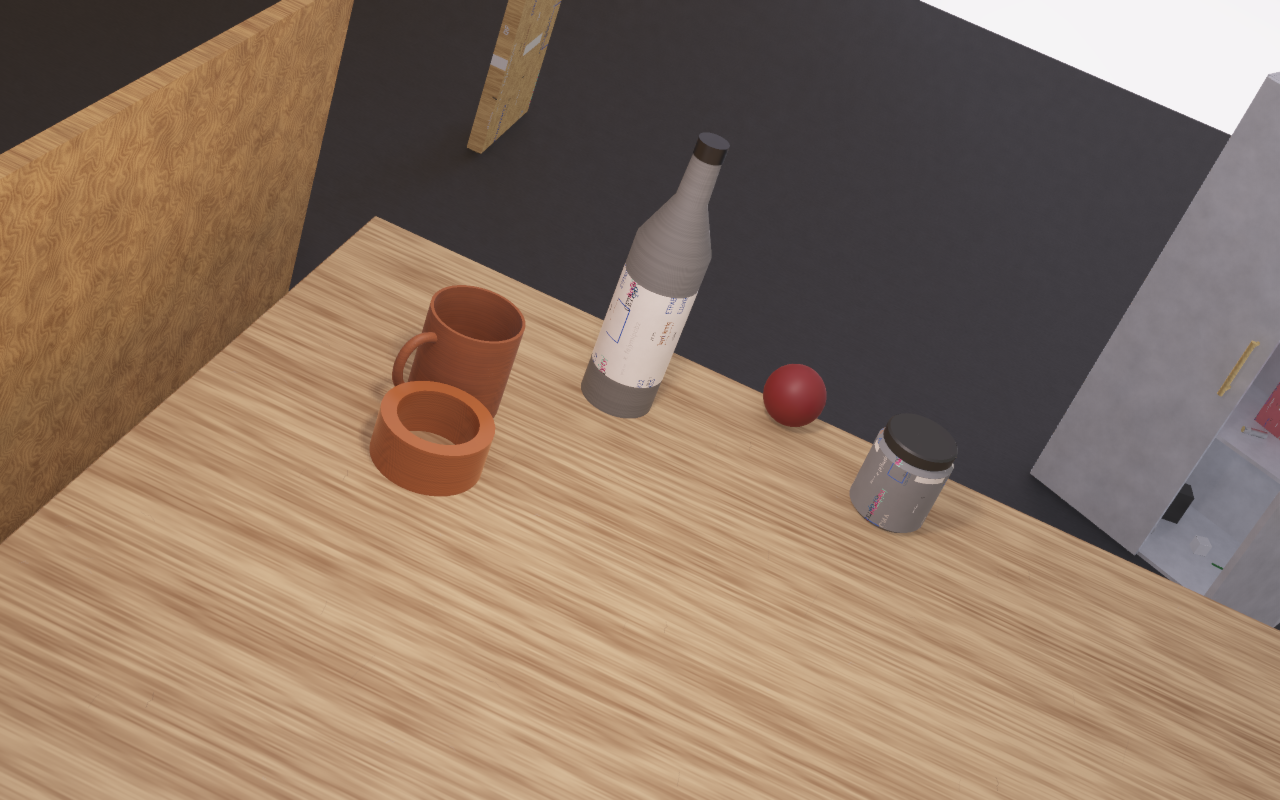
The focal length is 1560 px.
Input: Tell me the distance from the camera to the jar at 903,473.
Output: About 151 cm.
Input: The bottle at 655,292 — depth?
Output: About 148 cm.
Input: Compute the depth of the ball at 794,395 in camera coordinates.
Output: About 161 cm.
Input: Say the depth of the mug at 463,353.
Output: About 142 cm.
